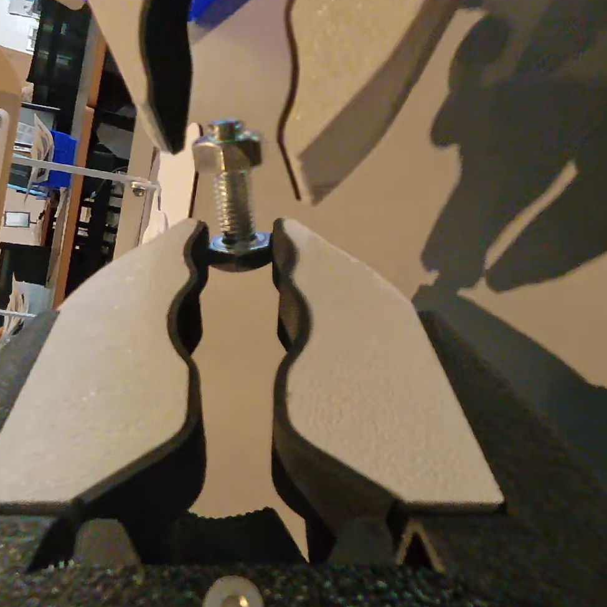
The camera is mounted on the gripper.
Work out how far the surface at [559, 210] is from the surface at [353, 449].
[A] 4.5 centimetres
[B] 2.3 centimetres
[C] 17.2 centimetres
[D] 8.9 centimetres
-> D
Work out how far the surface at [246, 367] is from the surface at [319, 104].
[A] 8.9 centimetres
[B] 4.2 centimetres
[C] 19.0 centimetres
-> C
Work out how far the surface at [499, 508] is from the surface at [177, 304].
[A] 6.0 centimetres
[B] 3.2 centimetres
-> A
